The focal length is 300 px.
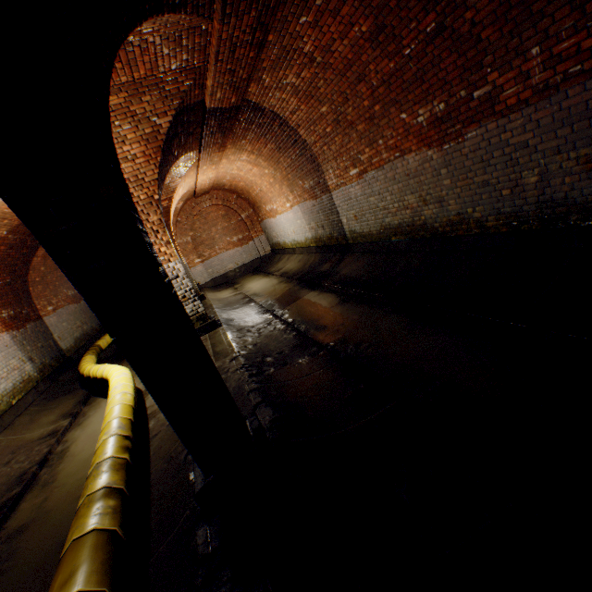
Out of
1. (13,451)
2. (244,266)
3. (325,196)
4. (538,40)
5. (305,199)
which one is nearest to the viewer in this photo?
(538,40)

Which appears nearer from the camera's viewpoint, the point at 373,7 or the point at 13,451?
the point at 373,7

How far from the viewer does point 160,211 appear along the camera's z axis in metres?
6.22

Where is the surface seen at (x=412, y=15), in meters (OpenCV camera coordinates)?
(1.52, -3.67, 3.87)

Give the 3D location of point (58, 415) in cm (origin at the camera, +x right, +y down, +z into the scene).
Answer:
(-547, 276, 683)

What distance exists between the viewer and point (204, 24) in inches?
152

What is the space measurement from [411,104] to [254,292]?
806 centimetres

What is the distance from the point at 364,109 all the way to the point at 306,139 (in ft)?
7.69

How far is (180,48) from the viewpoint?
4105 mm

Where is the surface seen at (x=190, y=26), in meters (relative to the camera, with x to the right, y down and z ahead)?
(-1.35, -3.43, 3.76)

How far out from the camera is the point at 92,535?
2.20m

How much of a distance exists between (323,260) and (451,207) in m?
5.29

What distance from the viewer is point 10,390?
7293 millimetres

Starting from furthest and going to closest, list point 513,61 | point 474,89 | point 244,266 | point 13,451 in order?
point 244,266, point 13,451, point 474,89, point 513,61

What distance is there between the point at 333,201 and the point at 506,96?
5.13 meters

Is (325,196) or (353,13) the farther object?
(325,196)

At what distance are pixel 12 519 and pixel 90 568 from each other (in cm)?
352

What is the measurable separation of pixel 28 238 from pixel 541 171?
12.6 metres

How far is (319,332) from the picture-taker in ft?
18.6

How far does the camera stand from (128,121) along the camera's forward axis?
4930mm

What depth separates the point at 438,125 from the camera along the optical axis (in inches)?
184

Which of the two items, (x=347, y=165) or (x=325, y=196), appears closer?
(x=347, y=165)

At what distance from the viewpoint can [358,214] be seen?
782cm
